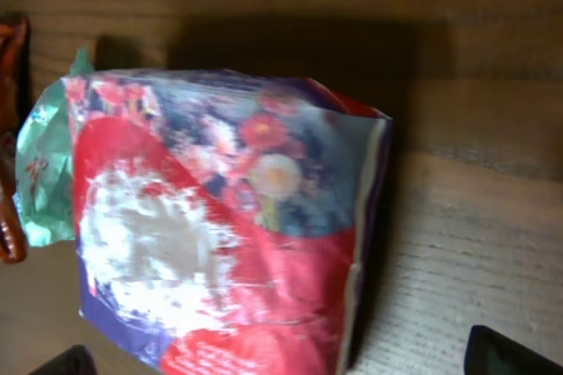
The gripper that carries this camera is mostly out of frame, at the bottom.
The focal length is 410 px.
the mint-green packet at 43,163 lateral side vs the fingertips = left
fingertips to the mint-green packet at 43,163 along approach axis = 13.7 centimetres
